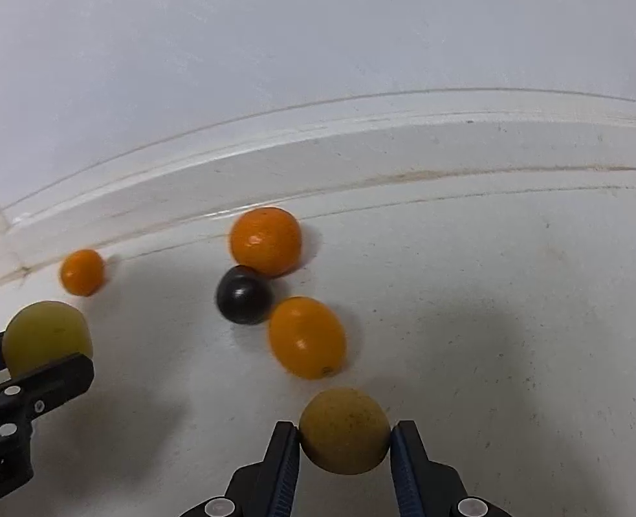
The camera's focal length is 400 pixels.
the surface at x=318, y=462 further than 2.4 inches from cam

yep

distance camera the smaller brownish-yellow fruit at x=345, y=431

4.2 inches

Along the viewing direction, how far away is the surface at x=271, y=154?

10.4 inches

Need to know the nearer one: the surface at x=446, y=313 or the surface at x=183, y=105.

the surface at x=446, y=313

Which has the larger depth value, the surface at x=518, y=229 or the surface at x=633, y=294?

the surface at x=518, y=229

Length of the straight line joining the surface at x=446, y=313 and the smaller brownish-yellow fruit at x=345, y=431?

3.9 inches

